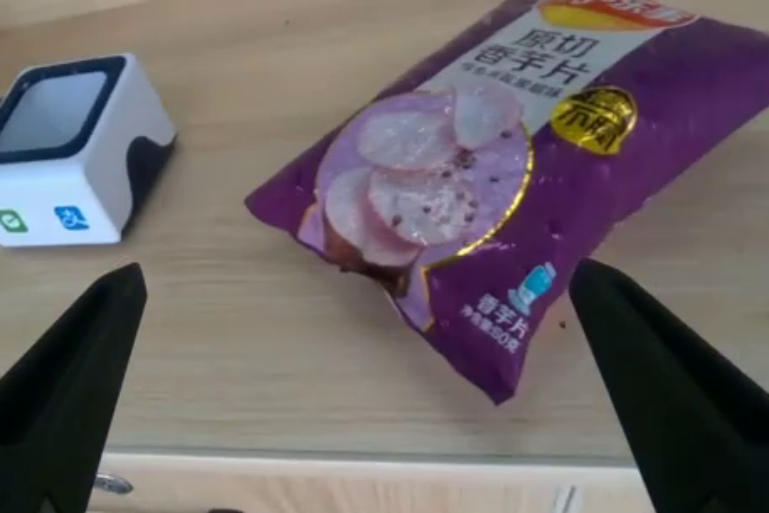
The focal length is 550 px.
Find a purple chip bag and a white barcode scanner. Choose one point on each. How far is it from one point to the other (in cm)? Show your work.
Purple chip bag: pixel (470, 185), depth ≈ 22.1 cm
White barcode scanner: pixel (71, 153), depth ≈ 30.3 cm
Difference in the image plane ≈ 20.1 cm
Depth difference = 30.3 − 22.1 = 8.2 cm
Distance = √(difference in the image plane² + depth difference²) = √(20.1² + 8.2²) = 21.7 cm
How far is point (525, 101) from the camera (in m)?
0.234
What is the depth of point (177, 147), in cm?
38.2
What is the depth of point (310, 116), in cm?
37.5
